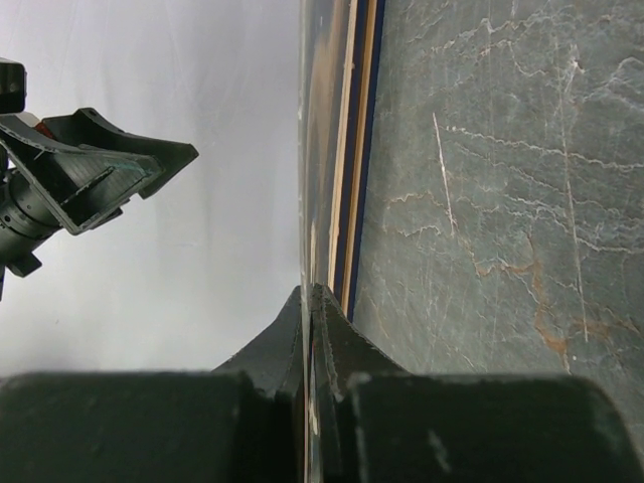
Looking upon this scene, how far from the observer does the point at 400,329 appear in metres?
0.271

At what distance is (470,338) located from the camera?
186 mm

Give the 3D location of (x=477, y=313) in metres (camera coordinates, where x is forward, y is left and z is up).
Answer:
(0.181, -0.065, -0.030)

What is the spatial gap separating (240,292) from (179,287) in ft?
0.349

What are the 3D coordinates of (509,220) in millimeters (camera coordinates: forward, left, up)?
(159, -68, 8)

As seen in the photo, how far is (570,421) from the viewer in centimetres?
3.2

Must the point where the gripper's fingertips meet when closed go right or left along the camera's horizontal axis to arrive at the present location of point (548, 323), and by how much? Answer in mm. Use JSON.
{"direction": "right", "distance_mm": 75}

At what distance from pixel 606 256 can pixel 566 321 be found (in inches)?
0.96

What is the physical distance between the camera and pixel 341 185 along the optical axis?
0.370m

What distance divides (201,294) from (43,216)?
42.7 cm

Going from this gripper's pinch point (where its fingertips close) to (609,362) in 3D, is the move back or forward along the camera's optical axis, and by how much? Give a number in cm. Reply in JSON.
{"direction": "back", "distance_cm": 3.6}

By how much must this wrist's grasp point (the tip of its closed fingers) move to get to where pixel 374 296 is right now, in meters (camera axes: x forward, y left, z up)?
(0.181, -0.043, -0.024)

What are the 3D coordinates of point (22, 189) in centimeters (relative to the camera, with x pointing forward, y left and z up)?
(35.0, 24.5, 4.2)

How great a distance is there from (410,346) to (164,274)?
580mm

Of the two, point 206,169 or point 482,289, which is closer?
point 482,289

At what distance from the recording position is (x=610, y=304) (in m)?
0.114

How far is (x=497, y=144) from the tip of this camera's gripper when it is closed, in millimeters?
92

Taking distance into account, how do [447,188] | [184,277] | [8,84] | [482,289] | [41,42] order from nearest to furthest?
[482,289] → [447,188] → [8,84] → [41,42] → [184,277]

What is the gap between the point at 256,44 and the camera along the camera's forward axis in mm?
584

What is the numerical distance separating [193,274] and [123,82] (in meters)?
0.321

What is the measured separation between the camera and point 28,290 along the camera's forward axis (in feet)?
2.360

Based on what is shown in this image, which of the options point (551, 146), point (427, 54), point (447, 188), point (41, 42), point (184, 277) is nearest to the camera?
point (551, 146)

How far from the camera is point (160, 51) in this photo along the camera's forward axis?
57.4cm

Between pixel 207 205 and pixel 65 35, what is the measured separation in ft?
0.951

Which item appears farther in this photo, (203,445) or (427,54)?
(427,54)

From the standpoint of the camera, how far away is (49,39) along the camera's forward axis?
1.801 ft

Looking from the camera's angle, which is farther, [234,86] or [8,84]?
[234,86]
